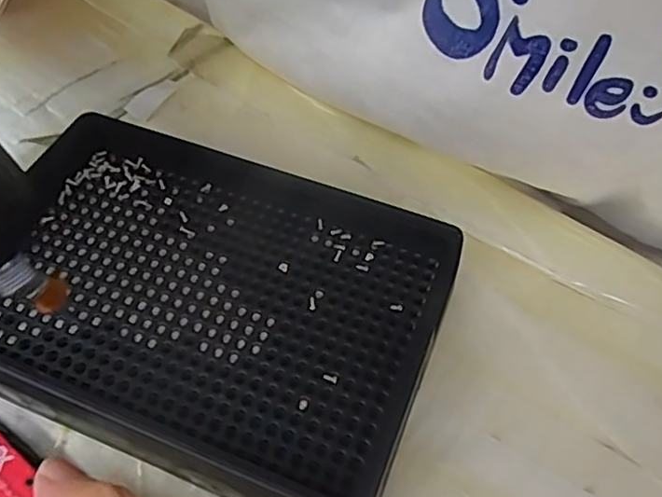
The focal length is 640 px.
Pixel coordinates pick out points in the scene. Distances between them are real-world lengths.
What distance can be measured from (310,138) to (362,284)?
8.4cm

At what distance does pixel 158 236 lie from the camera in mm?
205

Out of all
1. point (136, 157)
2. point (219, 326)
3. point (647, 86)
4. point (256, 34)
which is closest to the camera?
point (647, 86)

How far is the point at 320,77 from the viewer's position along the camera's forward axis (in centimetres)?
23.9

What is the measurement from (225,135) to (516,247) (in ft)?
0.40

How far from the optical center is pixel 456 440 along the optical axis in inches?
7.25

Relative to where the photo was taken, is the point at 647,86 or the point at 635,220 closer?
the point at 647,86

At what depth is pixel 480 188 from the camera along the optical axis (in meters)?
0.24

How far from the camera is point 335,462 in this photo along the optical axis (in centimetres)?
16.5

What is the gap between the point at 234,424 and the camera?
0.557 feet

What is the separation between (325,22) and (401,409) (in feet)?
0.46

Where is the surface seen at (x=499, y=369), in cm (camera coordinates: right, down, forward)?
(5.1, 3.7, 19.7)

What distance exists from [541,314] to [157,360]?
0.12 metres

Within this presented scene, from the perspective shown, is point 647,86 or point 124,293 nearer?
point 647,86

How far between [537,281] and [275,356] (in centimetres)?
9.5

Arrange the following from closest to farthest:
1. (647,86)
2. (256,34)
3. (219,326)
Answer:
(647,86), (219,326), (256,34)

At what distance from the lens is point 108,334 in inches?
7.29

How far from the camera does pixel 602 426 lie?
0.19 m

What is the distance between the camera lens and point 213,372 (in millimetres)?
178

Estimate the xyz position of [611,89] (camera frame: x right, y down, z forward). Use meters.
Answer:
(0.074, -0.042, 0.166)

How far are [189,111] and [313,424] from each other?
0.15 metres

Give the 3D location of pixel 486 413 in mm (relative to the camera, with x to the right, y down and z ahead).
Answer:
(45, 48, 189)
